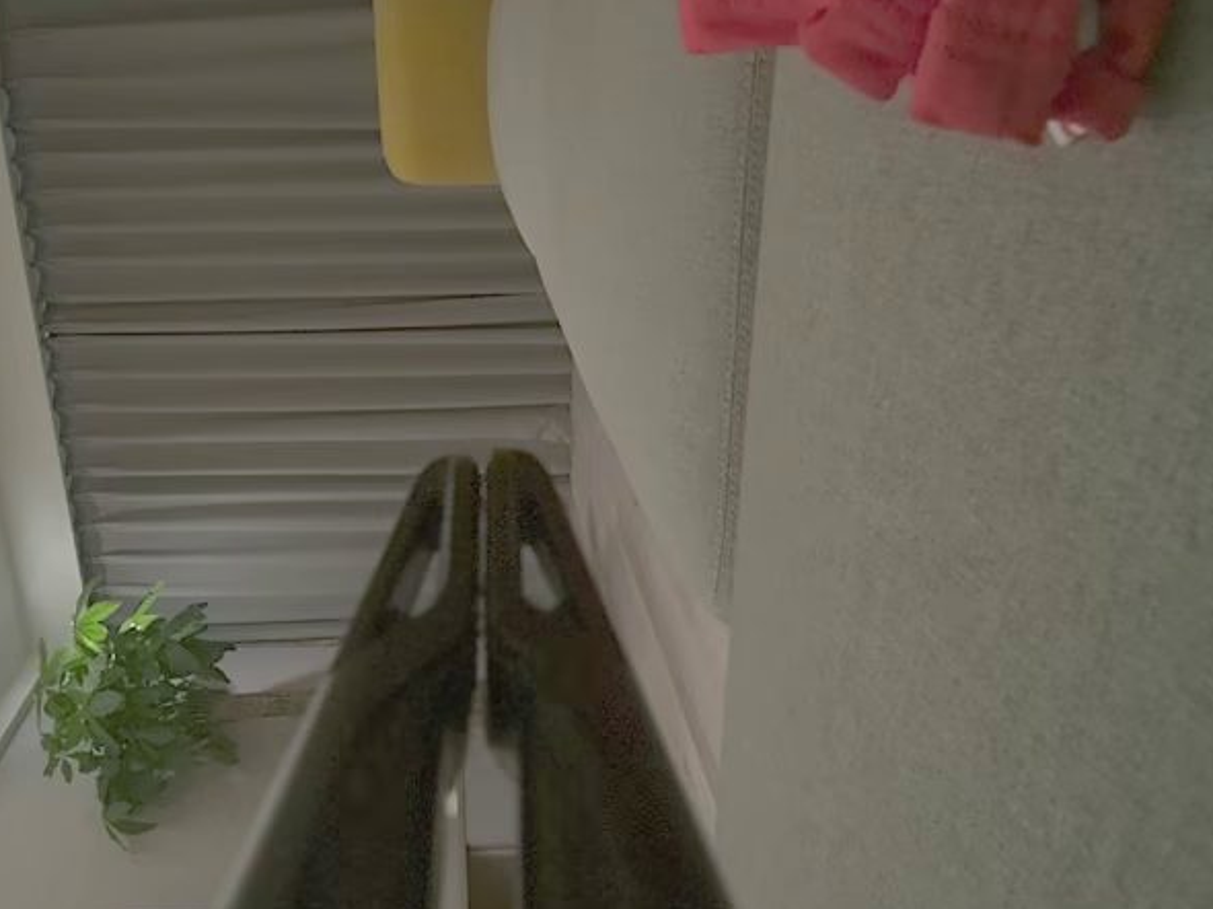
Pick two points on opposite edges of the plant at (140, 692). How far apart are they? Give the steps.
Actual size ≈ 76.1 cm
Endpoints: (56, 777), (209, 624)
Size in the image = √((209 - 56)² + (777 - 624)²) = 216 px
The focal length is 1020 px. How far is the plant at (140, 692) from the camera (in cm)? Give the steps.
Depth = focal length × actual size / size in the image = 1020 × 76.1 / 216 = 359.4 cm
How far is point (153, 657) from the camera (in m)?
3.396
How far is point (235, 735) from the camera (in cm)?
366.8
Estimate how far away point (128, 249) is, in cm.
370.3
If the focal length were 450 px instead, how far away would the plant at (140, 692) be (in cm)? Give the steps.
Depth = focal length × actual size / size in the image = 450 × 76.1 / 216 = 158.5 cm
